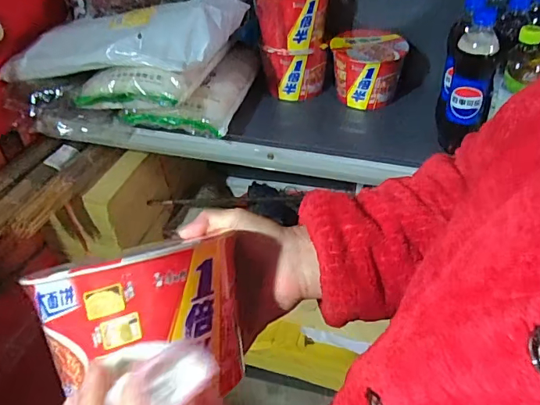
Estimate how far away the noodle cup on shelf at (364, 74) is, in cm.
90.1
